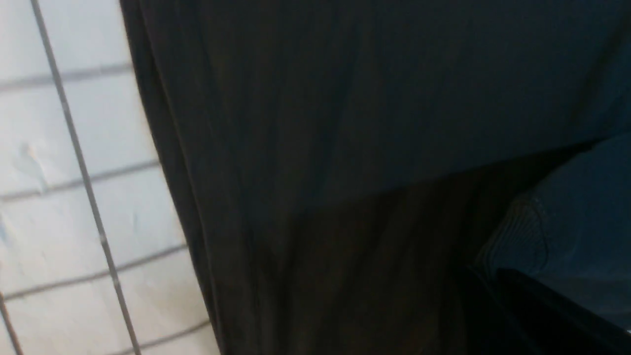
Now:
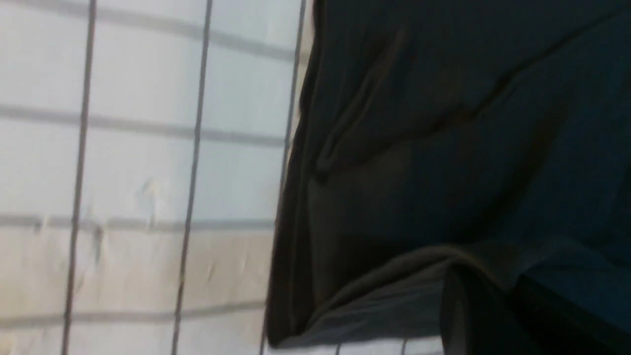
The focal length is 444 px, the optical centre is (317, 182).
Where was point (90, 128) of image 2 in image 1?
out of view
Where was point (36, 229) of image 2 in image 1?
out of view
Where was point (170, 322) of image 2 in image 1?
[108, 279]
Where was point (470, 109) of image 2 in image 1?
out of view
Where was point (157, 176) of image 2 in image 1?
[29, 136]
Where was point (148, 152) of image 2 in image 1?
[6, 113]
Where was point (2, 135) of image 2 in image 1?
out of view
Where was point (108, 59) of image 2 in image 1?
out of view
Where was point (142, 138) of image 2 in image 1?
out of view
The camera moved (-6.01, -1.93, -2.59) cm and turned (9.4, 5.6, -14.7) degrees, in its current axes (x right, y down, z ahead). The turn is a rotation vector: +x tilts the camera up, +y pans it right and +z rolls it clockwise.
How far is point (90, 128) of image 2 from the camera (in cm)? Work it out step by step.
Same point in image 1: out of view, so can't triangulate
Estimated depth ≈ 18.7 cm
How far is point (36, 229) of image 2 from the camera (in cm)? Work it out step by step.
Same point in image 1: out of view, so can't triangulate
Estimated depth ≈ 18.5 cm
